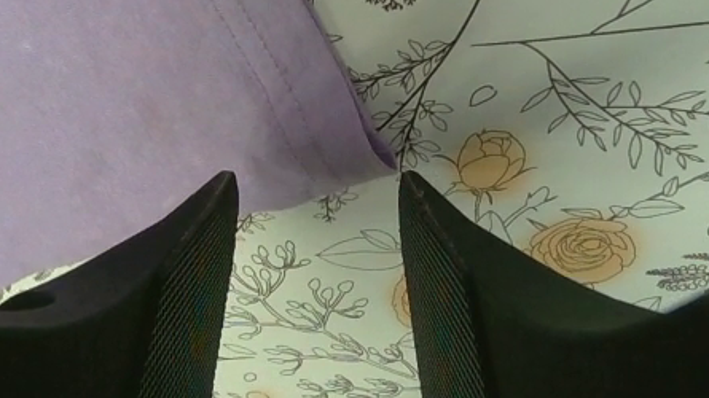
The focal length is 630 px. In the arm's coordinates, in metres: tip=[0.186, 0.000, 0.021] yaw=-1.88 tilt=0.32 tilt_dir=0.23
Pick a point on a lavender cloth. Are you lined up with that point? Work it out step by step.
Lavender cloth: pixel (64, 27)
Spot straight below the gripper: (321, 167)
Error right in the image ≈ -0.064 m
Error up in the image ≈ 0.031 m
Image right, in the arm's axes = (cos(yaw), sin(yaw)) = (cos(-1.88), sin(-1.88)) = (-0.304, -0.953)
Image up, in the arm's axes = (-sin(yaw), cos(yaw)) = (0.953, -0.304)
Move = error right · image right + error up · image up = -0.064 · (-0.304, -0.953) + 0.031 · (0.953, -0.304) = (0.049, 0.052) m
Target = tip + move = (0.186, 0.000) + (0.049, 0.052) = (0.235, 0.052) m
Distance to move = √(0.049² + 0.052²) = 0.071 m
Lined up (within 0.02 m)? 0.071 ≥ 0.02, so no
